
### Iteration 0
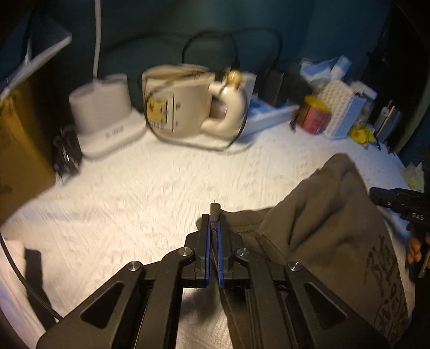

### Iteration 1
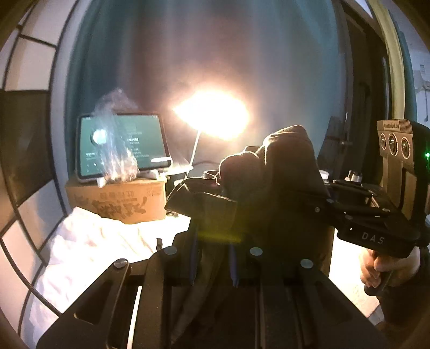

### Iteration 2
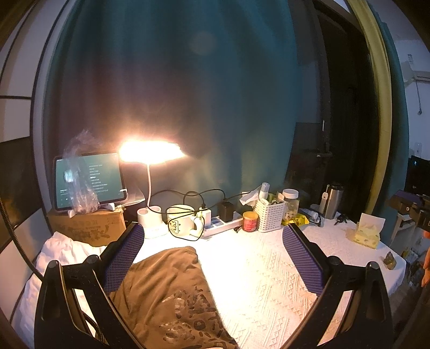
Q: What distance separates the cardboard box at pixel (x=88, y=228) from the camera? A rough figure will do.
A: 0.37 m
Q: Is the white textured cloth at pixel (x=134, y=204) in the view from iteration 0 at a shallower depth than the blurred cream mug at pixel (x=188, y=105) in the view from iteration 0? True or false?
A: true
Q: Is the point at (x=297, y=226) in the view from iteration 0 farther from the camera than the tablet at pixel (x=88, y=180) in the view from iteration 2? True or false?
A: false
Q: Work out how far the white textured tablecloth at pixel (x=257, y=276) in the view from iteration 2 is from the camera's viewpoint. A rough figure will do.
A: 0.37 m
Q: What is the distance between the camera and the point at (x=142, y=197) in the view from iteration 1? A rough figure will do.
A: 0.36 m
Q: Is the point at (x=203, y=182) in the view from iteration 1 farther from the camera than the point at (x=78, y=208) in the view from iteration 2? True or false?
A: false
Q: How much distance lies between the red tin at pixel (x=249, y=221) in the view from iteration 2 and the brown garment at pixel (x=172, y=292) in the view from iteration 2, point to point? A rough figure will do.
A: 0.37 m
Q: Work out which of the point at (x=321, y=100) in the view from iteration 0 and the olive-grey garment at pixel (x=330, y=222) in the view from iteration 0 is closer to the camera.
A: the olive-grey garment at pixel (x=330, y=222) in the view from iteration 0
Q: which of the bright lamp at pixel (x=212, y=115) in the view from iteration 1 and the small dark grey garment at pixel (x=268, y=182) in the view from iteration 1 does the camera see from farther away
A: the bright lamp
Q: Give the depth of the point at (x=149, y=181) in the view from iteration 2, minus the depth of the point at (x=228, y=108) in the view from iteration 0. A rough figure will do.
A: 0.32 m
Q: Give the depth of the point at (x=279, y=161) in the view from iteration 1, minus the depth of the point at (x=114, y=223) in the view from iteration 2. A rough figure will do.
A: -0.30 m
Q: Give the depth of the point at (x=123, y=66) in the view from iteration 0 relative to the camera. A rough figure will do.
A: 0.18 m
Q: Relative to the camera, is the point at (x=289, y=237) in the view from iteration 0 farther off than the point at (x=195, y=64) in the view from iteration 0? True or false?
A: false
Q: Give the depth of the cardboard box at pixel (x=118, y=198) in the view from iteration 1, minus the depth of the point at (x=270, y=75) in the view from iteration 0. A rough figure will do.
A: 0.11 m
